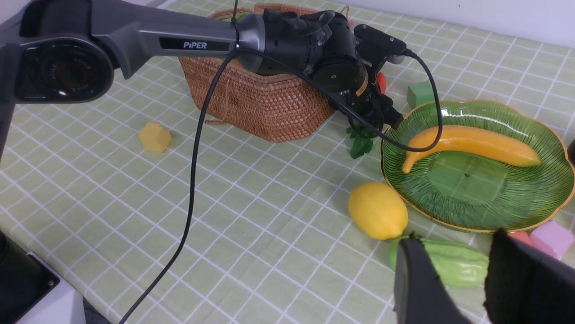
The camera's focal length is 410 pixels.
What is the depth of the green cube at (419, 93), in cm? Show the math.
True size: about 4.0 cm
Opposite edges: (407, 97), (431, 90)
Size in the image = sqrt((431 - 407)^2 + (97 - 90)^2) = 25 px
Distance = focal length * true size / size in the image = 410 * 4.0 / 25 = 65.6 cm
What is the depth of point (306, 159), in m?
0.655
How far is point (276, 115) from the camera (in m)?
0.640
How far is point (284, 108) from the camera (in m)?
0.630
